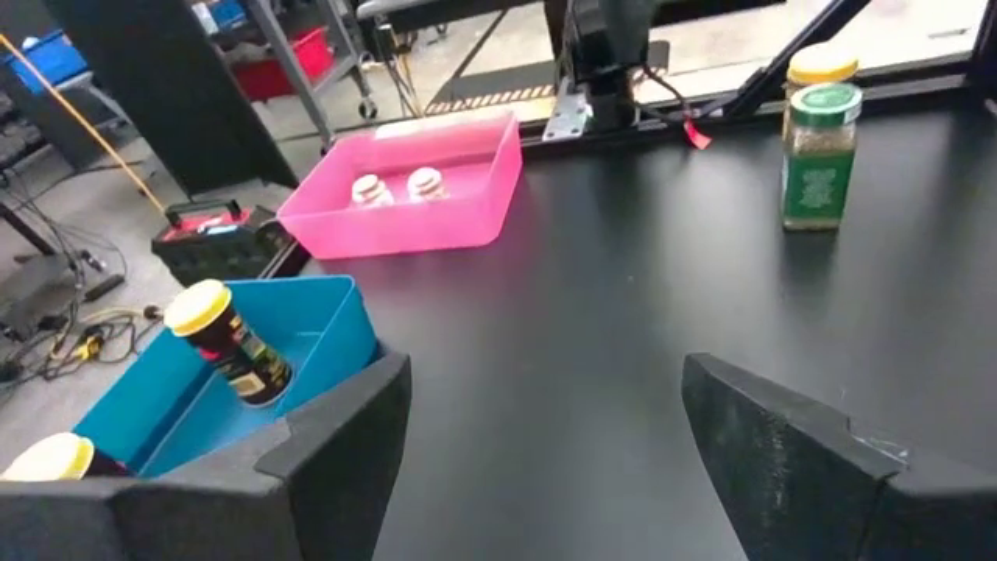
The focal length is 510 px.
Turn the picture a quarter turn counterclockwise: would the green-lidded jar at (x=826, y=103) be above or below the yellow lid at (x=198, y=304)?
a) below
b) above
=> b) above
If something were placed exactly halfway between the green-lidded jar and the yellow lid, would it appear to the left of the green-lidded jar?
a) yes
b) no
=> a) yes
